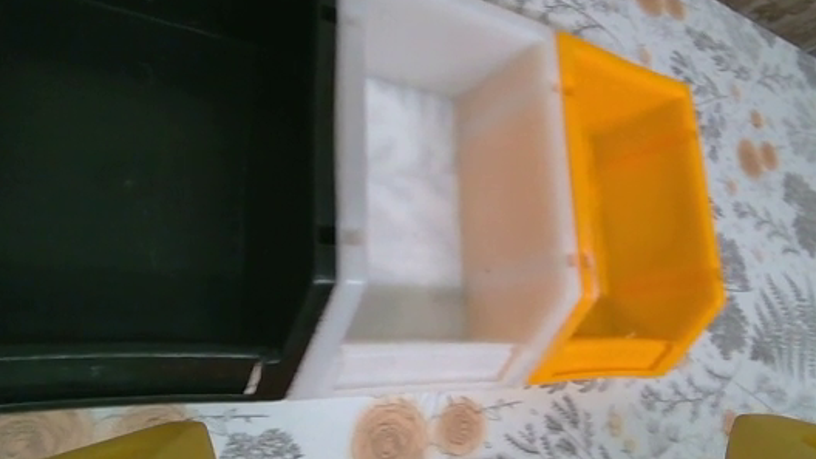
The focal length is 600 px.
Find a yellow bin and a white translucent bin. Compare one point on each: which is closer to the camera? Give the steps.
Yellow bin: pixel (651, 278), depth ≈ 38.4 cm
White translucent bin: pixel (459, 285), depth ≈ 33.7 cm
Comparison: 33.7 < 38.4
Closer to the camera: white translucent bin
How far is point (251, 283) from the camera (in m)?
0.257
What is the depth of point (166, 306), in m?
0.247
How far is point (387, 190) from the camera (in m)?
0.324
